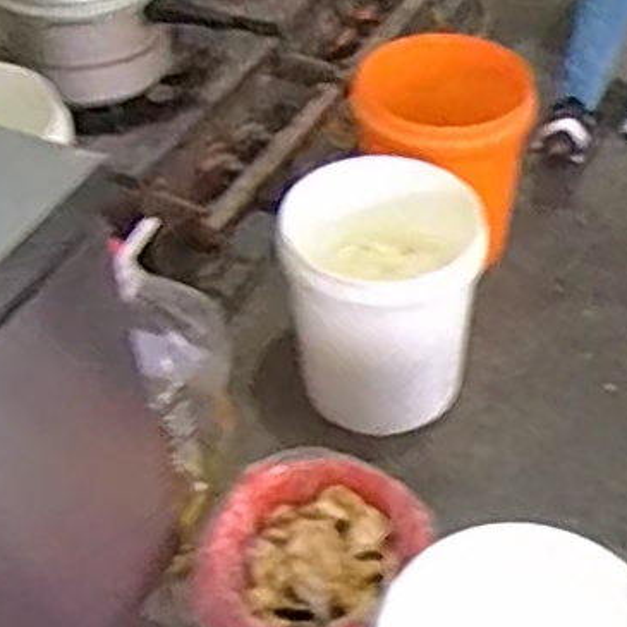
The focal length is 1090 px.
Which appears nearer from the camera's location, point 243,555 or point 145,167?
point 243,555

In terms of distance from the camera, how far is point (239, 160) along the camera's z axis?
6.163 feet

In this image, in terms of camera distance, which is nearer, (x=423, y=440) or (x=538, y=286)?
(x=423, y=440)

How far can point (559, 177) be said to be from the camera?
2196 mm

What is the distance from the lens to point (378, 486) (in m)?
1.43

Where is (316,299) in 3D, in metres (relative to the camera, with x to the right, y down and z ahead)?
(0.007, -0.022, 1.677)

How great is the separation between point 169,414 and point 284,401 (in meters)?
0.44

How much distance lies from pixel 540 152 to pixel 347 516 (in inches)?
40.17

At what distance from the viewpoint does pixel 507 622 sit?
1.15 meters

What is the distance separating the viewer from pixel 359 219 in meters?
1.76

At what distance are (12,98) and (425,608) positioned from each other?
914 mm

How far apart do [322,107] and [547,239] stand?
0.51 m

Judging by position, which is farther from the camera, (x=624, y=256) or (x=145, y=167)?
(x=624, y=256)

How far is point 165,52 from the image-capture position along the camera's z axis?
72.64 inches

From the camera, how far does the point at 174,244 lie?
2.02 m

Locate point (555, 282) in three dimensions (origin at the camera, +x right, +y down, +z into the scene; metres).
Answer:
(0.457, -0.058, 2.026)

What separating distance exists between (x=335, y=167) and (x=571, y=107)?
608 millimetres

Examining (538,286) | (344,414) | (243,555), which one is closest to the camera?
(243,555)

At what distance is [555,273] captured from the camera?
2037 millimetres

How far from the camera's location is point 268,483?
4.664ft

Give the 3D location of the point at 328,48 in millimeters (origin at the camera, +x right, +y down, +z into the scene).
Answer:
(33, -531, 2179)

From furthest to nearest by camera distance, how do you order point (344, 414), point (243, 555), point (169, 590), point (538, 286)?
point (538, 286), point (344, 414), point (169, 590), point (243, 555)

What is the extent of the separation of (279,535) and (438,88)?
0.88 meters
